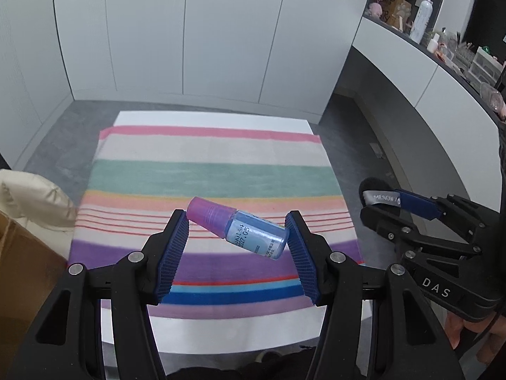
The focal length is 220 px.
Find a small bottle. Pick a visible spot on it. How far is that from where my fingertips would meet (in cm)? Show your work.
Where the fingertips would meet: pixel (234, 216), depth ≈ 13.1 cm
Small bottle: pixel (243, 229), depth ≈ 10.4 cm
Forward = object depth - fingertip depth = 10.4 - 13.1 = -2.7 cm
Right of the fingertips ≈ 0.5 cm
Down from the fingertips ≈ 0.0 cm
Distance = √(forward² + right² + down²) = √((-2.7)² + 0.5² + 0.0²) = 2.7 cm
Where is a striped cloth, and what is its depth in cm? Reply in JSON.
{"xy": [148, 171], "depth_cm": 41.8}
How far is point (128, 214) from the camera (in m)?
0.350
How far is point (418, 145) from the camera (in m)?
1.003
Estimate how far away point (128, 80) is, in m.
1.172
